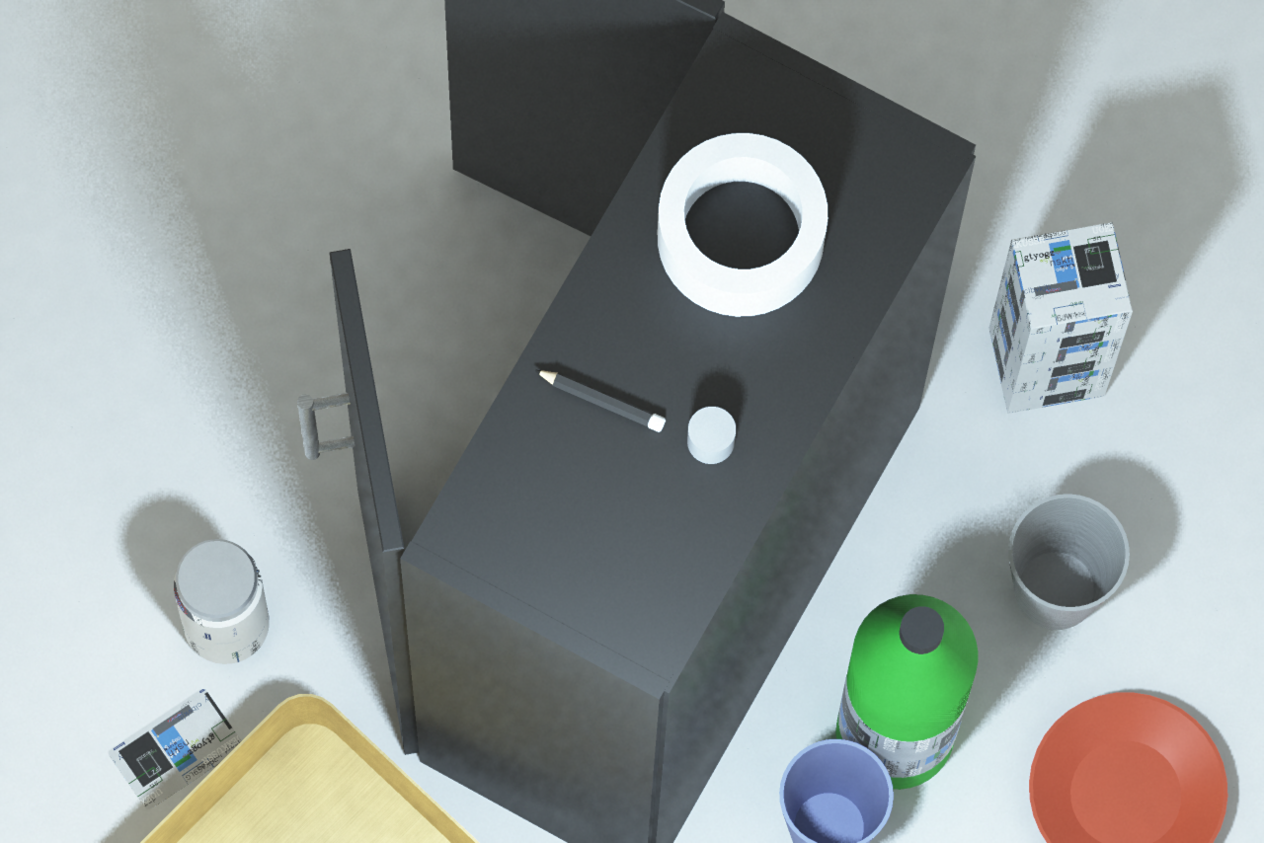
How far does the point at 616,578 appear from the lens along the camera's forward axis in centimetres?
358.7

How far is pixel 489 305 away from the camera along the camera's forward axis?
4245 mm

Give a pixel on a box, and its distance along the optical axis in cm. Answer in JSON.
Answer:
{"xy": [1060, 317], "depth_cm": 402.3}

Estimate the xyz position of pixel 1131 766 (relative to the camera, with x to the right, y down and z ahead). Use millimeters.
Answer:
(367, 254, 4148)

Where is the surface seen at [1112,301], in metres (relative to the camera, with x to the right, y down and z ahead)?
(0.343, -0.086, 4.027)

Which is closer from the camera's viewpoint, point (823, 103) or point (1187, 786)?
point (823, 103)

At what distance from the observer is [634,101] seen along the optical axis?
12.875 ft

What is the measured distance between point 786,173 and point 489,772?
0.63 meters

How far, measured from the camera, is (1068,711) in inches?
163.02

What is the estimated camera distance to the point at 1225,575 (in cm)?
419.4

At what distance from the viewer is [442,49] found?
169.38 inches

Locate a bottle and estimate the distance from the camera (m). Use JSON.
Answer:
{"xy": [908, 685], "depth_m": 3.900}

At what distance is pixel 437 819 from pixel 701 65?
2.251 ft

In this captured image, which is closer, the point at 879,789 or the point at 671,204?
the point at 671,204

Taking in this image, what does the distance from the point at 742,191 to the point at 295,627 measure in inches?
26.56

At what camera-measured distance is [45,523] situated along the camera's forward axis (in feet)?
13.76

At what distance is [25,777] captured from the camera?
413.8 centimetres

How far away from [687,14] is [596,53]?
0.17m

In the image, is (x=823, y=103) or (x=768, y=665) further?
(x=768, y=665)
